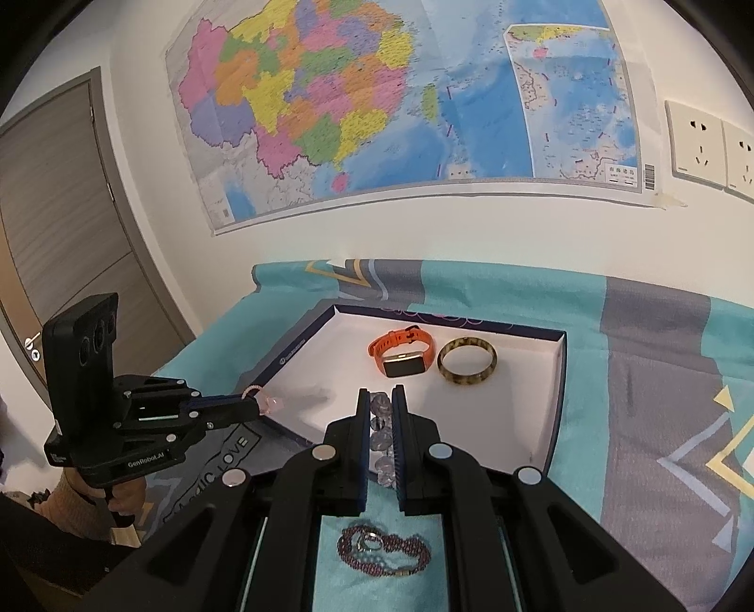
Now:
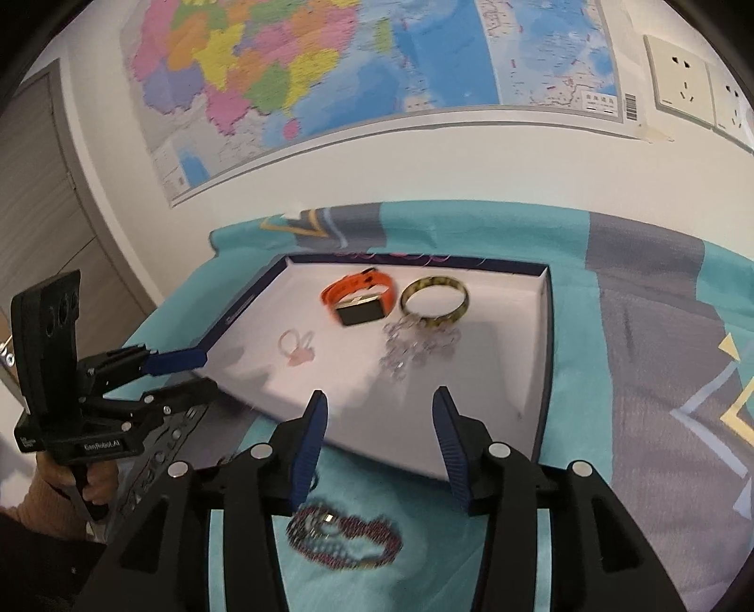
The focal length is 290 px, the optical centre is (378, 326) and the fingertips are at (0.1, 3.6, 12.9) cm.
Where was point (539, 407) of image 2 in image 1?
[546, 454]
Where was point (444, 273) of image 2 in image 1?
[477, 335]
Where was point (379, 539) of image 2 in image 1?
[413, 553]
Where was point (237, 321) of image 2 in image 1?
[288, 363]
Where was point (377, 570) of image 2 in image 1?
[409, 577]
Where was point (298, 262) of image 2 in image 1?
[345, 312]
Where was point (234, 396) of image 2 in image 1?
[285, 428]
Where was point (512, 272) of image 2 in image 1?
[535, 337]
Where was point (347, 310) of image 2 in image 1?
[392, 364]
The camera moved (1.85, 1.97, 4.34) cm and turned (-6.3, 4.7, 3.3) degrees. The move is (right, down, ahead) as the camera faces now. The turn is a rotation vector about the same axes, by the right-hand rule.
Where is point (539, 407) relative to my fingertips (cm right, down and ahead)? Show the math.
In image 1: (546, 454)
Lens distortion: too large to triangulate
Depth by eye ≈ 14.4 cm
Right of the camera ≈ 9.3 cm
Down from the camera ≈ 4.7 cm
From the fingertips = (right, down, depth) - fingertips = (9.3, 4.7, 14.4) - (0.1, 3.6, 12.9) = (9.2, 1.1, 1.5) cm
Between the fingers? no
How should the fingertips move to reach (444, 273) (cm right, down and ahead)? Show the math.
In image 1: (477, 335)
Lens distortion: too large to triangulate
Depth by eye ≈ 26.1 cm
Right of the camera ≈ 6.1 cm
Down from the camera ≈ -4.9 cm
From the fingertips = (right, down, depth) - fingertips = (6.1, -4.9, 26.1) - (0.1, 3.6, 12.9) = (6.0, -8.5, 13.2) cm
Between the fingers? no
